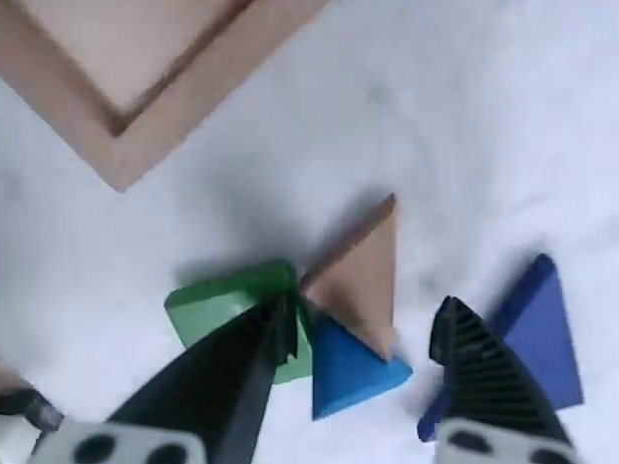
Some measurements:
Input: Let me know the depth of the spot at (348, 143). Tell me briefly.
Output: The spot at (348, 143) is at a depth of 10.7 cm.
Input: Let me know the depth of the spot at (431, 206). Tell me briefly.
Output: The spot at (431, 206) is at a depth of 11.3 cm.
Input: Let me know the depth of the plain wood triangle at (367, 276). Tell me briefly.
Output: The plain wood triangle at (367, 276) is at a depth of 11.4 cm.
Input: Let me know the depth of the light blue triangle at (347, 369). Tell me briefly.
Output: The light blue triangle at (347, 369) is at a depth of 11.8 cm.
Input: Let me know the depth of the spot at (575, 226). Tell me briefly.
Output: The spot at (575, 226) is at a depth of 11.3 cm.
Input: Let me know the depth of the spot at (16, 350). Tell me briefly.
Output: The spot at (16, 350) is at a depth of 14.1 cm.
